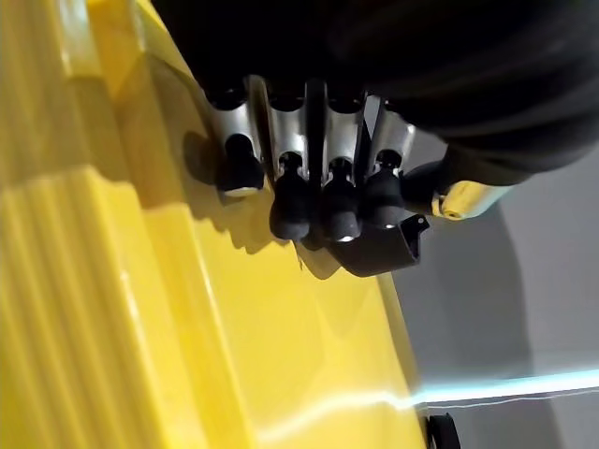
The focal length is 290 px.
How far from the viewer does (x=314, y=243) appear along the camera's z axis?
0.16 meters

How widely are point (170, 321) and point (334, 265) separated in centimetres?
13.0

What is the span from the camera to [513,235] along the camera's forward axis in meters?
0.63

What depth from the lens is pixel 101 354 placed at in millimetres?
63

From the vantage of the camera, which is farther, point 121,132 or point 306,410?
point 306,410

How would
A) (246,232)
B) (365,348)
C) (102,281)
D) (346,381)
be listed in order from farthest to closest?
(365,348) → (346,381) → (246,232) → (102,281)

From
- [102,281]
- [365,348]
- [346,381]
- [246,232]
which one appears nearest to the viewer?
[102,281]

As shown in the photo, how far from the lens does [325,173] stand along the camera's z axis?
3.91 inches

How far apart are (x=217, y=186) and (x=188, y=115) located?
2.2 centimetres

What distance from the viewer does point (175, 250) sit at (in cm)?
7.7

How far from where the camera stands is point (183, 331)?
7.5 cm

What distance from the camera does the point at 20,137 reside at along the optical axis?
0.06 metres

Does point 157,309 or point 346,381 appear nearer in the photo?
point 157,309

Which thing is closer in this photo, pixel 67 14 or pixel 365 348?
pixel 67 14

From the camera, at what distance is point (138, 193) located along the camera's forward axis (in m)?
0.07

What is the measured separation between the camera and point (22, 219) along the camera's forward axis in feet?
0.21

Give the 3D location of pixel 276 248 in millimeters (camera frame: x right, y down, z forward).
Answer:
(-13, 3, 126)

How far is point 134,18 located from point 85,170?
45 mm

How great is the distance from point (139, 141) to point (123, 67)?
0.064ft

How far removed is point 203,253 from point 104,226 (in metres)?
0.03

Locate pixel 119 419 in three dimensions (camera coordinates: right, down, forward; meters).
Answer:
(-0.040, 0.038, 0.062)

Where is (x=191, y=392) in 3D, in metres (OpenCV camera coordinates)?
(-0.029, 0.038, 0.073)
